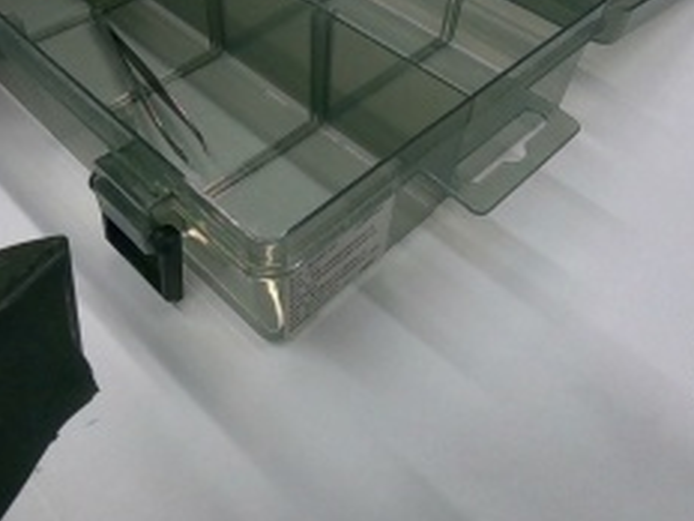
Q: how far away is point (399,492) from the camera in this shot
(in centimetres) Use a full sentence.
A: From the lens, point (399,492) is about 13.7 centimetres away.
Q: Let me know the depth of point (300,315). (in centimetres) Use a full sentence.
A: From the lens, point (300,315) is about 15.3 centimetres away.
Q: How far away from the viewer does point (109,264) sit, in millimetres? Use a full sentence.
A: Looking through the camera, point (109,264) is about 165 millimetres away.
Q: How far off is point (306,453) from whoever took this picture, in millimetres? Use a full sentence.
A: Point (306,453) appears at a camera distance of 141 millimetres.
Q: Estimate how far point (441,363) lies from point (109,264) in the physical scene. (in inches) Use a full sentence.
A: The distance separating point (109,264) and point (441,363) is roughly 3.4 inches.
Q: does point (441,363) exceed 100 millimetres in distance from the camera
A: Yes.
